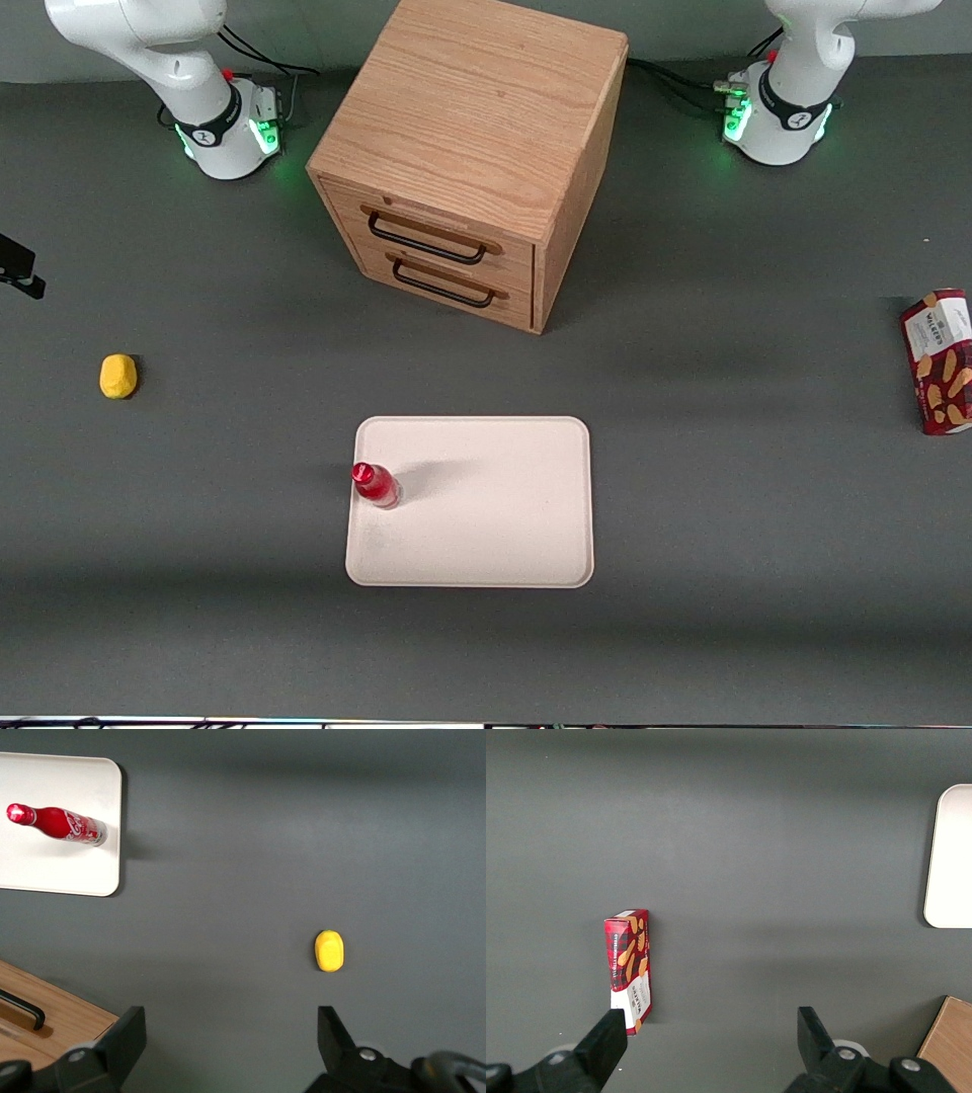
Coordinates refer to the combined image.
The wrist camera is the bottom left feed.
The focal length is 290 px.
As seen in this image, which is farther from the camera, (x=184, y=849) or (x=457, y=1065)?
(x=184, y=849)

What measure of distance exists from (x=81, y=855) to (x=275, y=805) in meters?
0.399

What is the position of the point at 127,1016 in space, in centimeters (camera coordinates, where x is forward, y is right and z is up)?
(12.6, -5.2, -4.6)

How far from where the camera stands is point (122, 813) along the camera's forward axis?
0.572 m

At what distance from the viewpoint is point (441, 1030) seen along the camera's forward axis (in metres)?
0.586

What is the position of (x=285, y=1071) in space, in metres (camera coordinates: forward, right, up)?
(0.614, 0.083, -0.339)

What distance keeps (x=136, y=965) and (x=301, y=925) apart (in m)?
0.349

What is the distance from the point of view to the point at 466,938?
0.562 m

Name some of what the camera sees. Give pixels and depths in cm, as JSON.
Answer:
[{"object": "tray", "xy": [45, 869], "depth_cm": 59.3}]

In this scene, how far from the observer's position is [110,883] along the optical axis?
1.922 feet

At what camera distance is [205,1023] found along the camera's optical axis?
61.2 cm

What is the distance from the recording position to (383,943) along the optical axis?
1.878 ft

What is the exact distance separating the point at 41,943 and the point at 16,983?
86 mm

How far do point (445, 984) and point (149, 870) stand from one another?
24.86 inches

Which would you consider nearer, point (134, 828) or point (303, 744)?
point (303, 744)

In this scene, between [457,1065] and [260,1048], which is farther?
[260,1048]

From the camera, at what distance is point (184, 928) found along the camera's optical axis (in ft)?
1.940

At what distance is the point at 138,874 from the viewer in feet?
1.917
